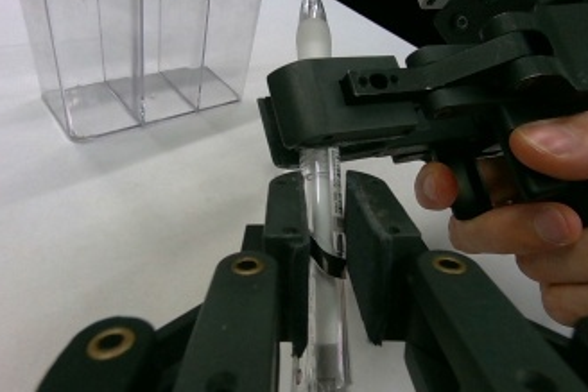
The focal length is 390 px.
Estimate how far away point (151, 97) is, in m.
0.244
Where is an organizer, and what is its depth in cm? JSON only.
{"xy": [140, 27], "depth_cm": 21.0}
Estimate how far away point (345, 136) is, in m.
0.094
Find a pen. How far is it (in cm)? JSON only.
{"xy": [325, 373], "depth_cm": 8.2}
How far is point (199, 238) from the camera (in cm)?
20.3
